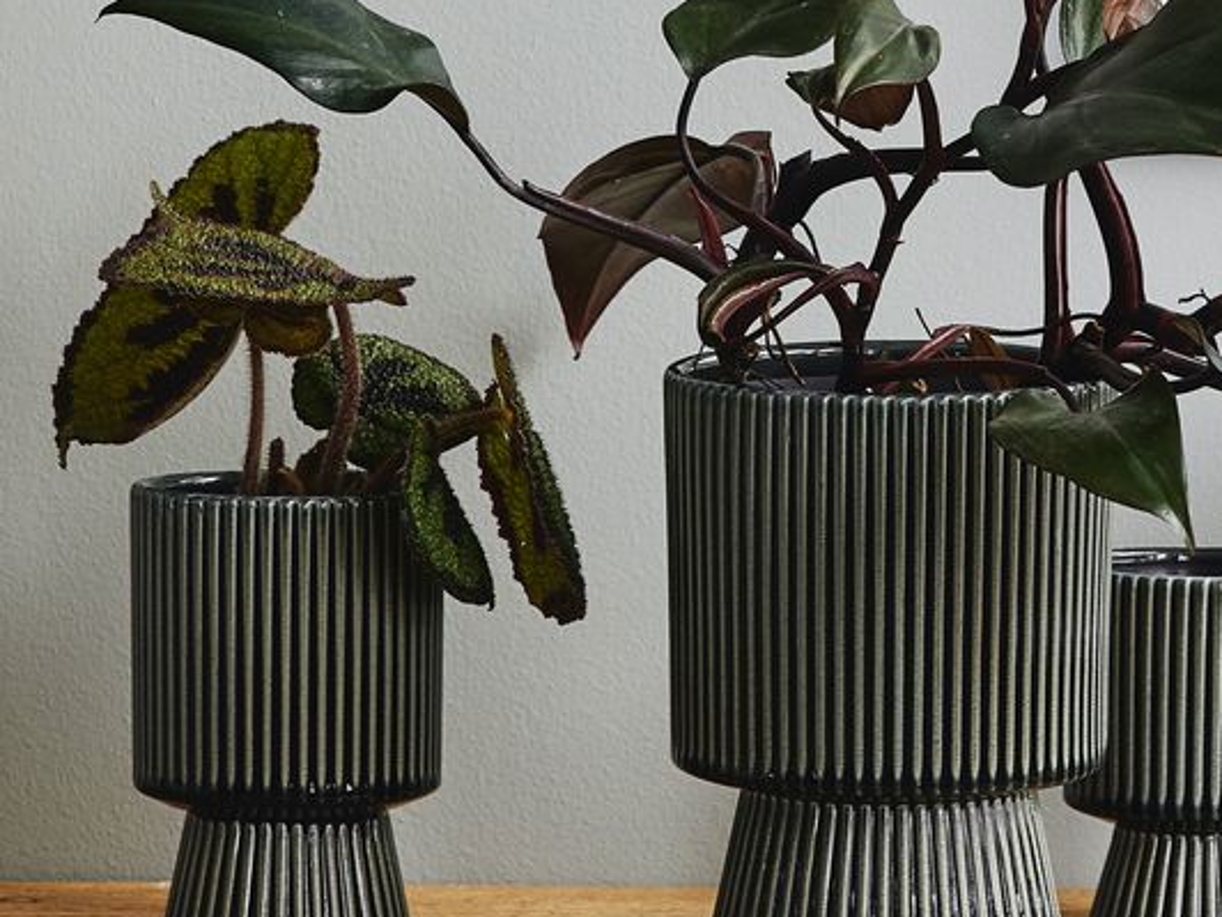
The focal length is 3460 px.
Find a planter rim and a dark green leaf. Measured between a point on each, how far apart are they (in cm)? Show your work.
Planter rim: at (249, 499), depth ≈ 146.6 cm
Dark green leaf: at (299, 28), depth ≈ 135.3 cm
Difference in the image plane ≈ 19.0 cm
Depth difference = 146.6 - 135.3 = 11.3 cm
Straight-line distance = sqrt(difference in the image plane^2 + depth difference^2) = sqrt(19.0^2 + 11.3^2) = 22.1 cm
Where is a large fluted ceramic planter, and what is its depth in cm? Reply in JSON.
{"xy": [876, 692], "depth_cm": 138.1}
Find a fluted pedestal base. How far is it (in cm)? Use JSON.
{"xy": [887, 913], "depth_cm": 139.8}
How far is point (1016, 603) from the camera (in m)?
1.388
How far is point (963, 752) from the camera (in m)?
1.387
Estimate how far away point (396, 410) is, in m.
1.526
